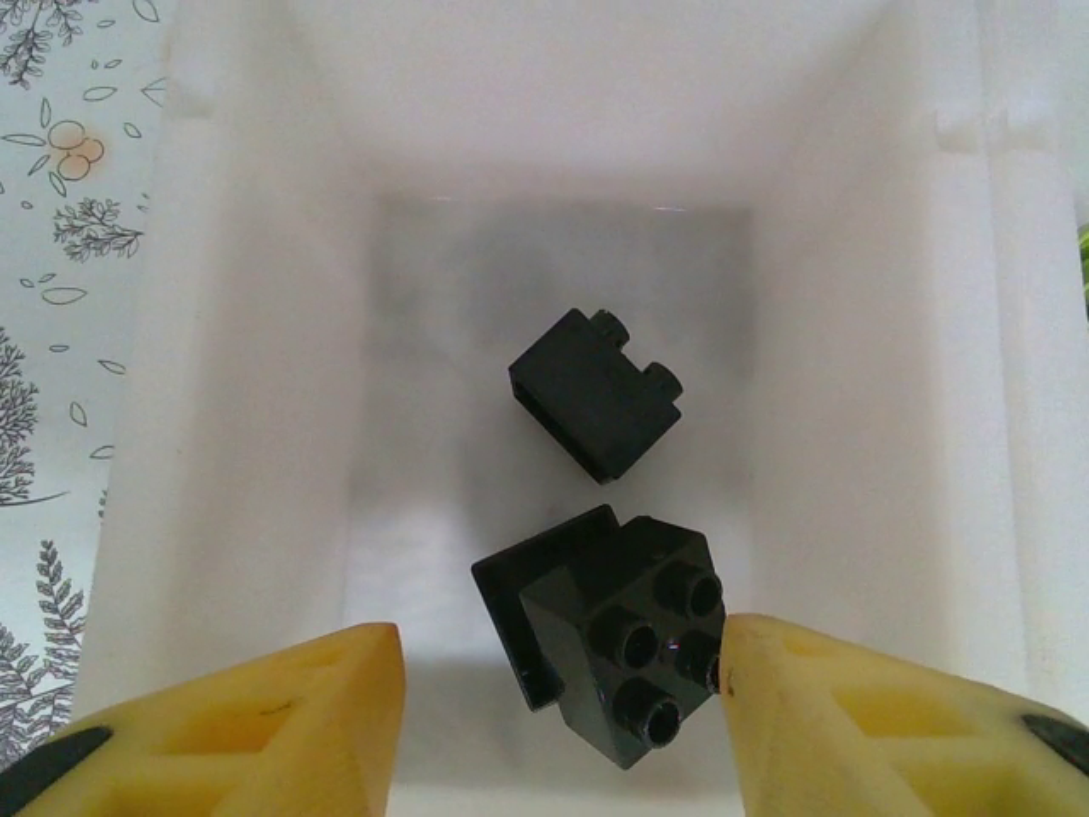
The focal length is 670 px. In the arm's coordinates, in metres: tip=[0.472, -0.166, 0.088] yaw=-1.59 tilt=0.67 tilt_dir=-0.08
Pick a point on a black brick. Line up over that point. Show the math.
Black brick: pixel (616, 634)
Spot straight below the gripper: (557, 636)
Gap right in the image ≈ 0.010 m
Gap up in the image ≈ 0.000 m
Image right, in the arm's axes = (cos(yaw), sin(yaw)) = (cos(-1.59), sin(-1.59)) = (-0.019, -1.000)
Image up, in the arm's axes = (-sin(yaw), cos(yaw)) = (1.000, -0.019)
Move = gap right · image right + gap up · image up = 0.010 · (-0.019, -1.000) + 0.000 · (1.000, -0.019) = (0.000, -0.010) m
Target = tip + move = (0.472, -0.166) + (0.000, -0.010) = (0.472, -0.176) m
Length of the move = √(0.000² + (-0.010)²) = 0.010 m
Lined up before the move (within 0.02 m)? 0.010 < 0.02, so yes
